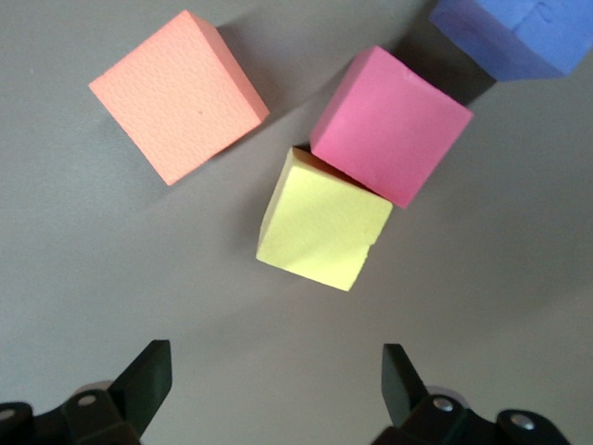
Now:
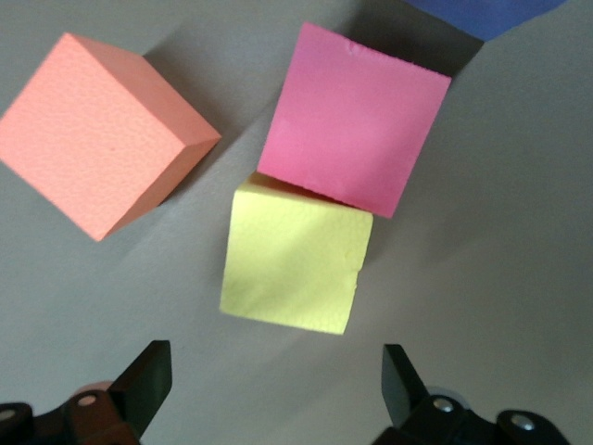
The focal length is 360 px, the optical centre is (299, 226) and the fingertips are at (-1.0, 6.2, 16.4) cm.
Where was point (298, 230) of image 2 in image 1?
[334, 205]
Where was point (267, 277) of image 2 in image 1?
[301, 237]
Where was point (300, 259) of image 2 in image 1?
[330, 228]
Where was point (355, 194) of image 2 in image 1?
[383, 185]
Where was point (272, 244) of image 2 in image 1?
[311, 212]
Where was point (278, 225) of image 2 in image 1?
[319, 199]
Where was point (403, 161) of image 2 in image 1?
[424, 168]
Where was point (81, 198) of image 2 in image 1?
[162, 147]
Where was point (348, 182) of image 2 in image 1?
[380, 175]
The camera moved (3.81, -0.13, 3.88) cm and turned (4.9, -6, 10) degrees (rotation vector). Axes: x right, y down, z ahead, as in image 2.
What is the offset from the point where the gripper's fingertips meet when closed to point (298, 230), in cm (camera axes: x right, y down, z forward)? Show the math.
Same point in image 1: (334, 205)
Lens distortion: small
Without the rotation = (334, 205) rotated by (-4.9, 6, -10) degrees = (371, 226)
Parallax in x = 371 - 298 = 73 px
Pixels from centre = 371 - 299 = 72 px
Depth = (focal length · move right - pixels from centre · move ahead) / parallax = (360 · 3.81 - 72 · 3.88) / 73 = (1371.6 - 279.36) / 73 = 1092.24 / 73 = 15.0 cm
Right of the camera = (x - centre x) · depth / focal length = (298 - 299) · 15.0 / 360 = 0.0 cm
Down from the camera = (y - centre y) · depth / focal length = (230 - 226) · 15.0 / 360 = 0.2 cm
Offset = (right, down, depth) - fingertips = (0.0, 0.2, 15.0) - (-1.0, 6.2, 16.4) = (1.0, -6.0, -1.4) cm
If I closed now, would that point be between the fingertips? no
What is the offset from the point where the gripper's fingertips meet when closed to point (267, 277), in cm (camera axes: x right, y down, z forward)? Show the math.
Same point in image 1: (301, 237)
Lens distortion: small
Without the rotation = (301, 237) rotated by (-4.9, 6, -10) degrees = (343, 264)
Parallax in x = 343 - 267 = 76 px
Pixels from centre = 343 - 299 = 44 px
Depth = (focal length · move right - pixels from centre · move ahead) / parallax = (360 · 3.81 - 44 · 3.88) / 76 = (1371.6 - 170.72) / 76 = 1200.88 / 76 = 15.8 cm
Right of the camera = (x - centre x) · depth / focal length = (267 - 299) · 15.8 / 360 = -1.4 cm
Down from the camera = (y - centre y) · depth / focal length = (277 - 226) · 15.8 / 360 = 2.2 cm
Offset = (right, down, depth) - fingertips = (-1.4, 2.2, 15.8) - (-1.0, 6.2, 16.4) = (-0.4, -4.0, -0.6) cm
If I closed now, would that point be between the fingertips? no
